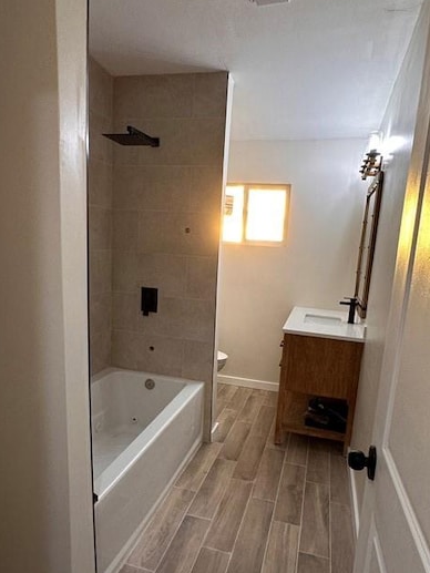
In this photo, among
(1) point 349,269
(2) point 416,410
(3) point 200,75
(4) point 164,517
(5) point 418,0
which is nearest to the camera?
(2) point 416,410

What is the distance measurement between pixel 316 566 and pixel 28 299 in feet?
5.94

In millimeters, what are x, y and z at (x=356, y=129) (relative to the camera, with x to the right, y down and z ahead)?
(1240, -1353, 3262)

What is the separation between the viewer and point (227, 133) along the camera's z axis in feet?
8.37

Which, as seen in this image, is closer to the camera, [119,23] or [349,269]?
[119,23]

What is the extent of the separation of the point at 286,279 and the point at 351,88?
1.75 meters

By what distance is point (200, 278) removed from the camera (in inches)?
105

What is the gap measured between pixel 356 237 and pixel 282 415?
180 cm

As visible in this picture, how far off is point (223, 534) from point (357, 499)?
801 millimetres

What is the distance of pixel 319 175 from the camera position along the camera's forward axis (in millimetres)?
3557

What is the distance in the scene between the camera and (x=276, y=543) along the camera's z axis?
6.00 ft

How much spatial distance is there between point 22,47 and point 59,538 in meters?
1.49

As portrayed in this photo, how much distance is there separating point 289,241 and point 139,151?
5.58ft

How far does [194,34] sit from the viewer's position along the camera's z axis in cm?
205

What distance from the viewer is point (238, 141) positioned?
3.79 metres

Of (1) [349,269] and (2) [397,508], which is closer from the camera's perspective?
(2) [397,508]

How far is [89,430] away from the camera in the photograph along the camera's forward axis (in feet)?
4.08

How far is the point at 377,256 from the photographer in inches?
91.2

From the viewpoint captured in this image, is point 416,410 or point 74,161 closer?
point 416,410

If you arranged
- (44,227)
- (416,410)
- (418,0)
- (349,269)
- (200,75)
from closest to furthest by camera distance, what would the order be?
(416,410), (44,227), (418,0), (200,75), (349,269)

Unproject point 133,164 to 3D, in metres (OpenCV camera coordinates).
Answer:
(-0.58, -0.85, 2.71)

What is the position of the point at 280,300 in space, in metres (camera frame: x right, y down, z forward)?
(0.69, 0.17, 3.74)

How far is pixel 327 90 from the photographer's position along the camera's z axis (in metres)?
2.54
